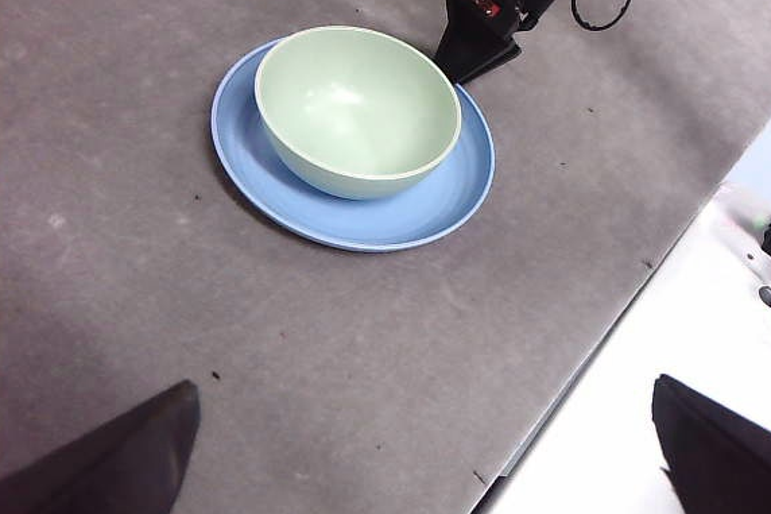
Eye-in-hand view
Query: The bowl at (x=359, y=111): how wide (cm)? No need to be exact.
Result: 14 centimeters
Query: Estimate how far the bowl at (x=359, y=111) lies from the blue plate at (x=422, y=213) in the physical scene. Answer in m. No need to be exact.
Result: 0.10 meters
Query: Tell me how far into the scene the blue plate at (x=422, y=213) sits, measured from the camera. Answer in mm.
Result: 429 millimeters
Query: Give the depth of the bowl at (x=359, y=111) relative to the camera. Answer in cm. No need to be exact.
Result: 47 centimeters
